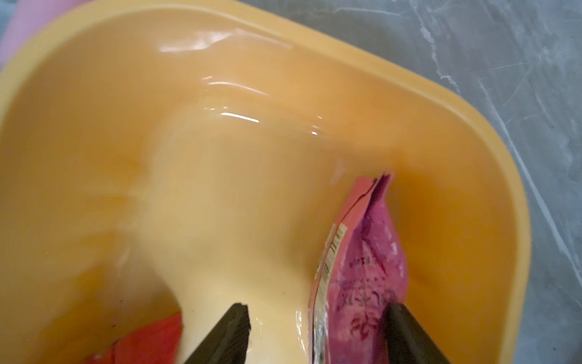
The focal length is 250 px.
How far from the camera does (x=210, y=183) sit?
131 mm

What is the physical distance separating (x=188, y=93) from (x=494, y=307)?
0.14 metres

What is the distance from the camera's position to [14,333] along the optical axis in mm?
88

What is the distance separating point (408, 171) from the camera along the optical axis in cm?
11.8

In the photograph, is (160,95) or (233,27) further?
(160,95)

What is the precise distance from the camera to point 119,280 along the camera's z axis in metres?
0.13

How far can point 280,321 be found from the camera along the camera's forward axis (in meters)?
0.13

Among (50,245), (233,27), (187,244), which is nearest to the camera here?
(233,27)

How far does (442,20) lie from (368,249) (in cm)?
14.5

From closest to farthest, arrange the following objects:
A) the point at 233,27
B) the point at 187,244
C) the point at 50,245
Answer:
the point at 233,27 → the point at 50,245 → the point at 187,244

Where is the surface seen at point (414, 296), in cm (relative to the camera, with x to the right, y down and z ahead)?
(6.0, 5.1, 11.6)

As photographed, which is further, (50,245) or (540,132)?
(540,132)

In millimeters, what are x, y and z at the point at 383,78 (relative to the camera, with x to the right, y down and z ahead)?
(28, -29, 73)

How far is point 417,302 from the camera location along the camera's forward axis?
0.11 meters

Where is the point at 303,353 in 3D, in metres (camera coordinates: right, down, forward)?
(0.007, 0.085, 0.135)

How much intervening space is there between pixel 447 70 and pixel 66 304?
0.21 meters

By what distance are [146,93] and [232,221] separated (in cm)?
6.5

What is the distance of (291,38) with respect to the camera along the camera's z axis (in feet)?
0.23

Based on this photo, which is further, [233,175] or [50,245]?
[233,175]

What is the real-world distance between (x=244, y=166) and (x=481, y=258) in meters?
0.11

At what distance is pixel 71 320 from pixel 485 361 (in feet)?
0.51

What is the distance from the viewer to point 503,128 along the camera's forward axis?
0.15m

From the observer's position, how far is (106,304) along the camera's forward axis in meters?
0.12
